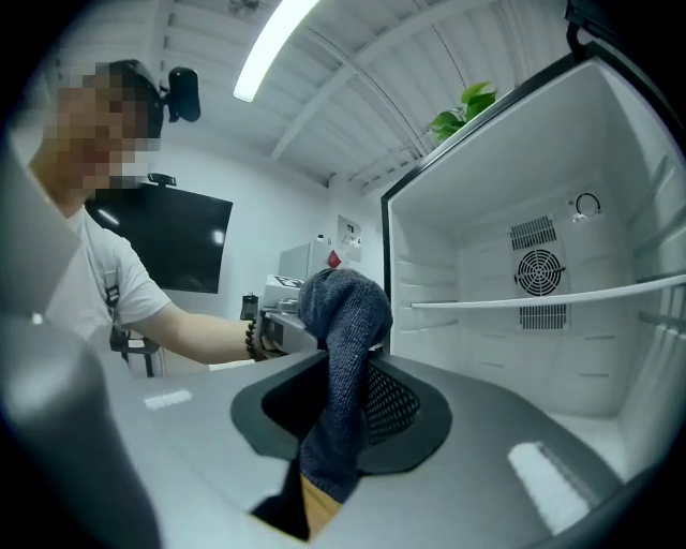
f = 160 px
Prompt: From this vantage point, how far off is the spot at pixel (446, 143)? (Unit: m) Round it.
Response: roughly 0.17 meters

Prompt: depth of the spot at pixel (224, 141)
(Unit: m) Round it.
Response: roughly 1.36 meters

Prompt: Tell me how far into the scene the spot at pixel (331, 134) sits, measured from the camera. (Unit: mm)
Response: roughly 1672 millimeters

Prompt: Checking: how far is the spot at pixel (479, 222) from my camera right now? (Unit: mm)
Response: roughly 297 millimeters

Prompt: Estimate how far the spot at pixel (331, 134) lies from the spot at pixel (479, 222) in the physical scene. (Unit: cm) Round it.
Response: roughly 216 centimeters

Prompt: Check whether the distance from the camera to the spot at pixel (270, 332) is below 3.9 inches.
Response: no

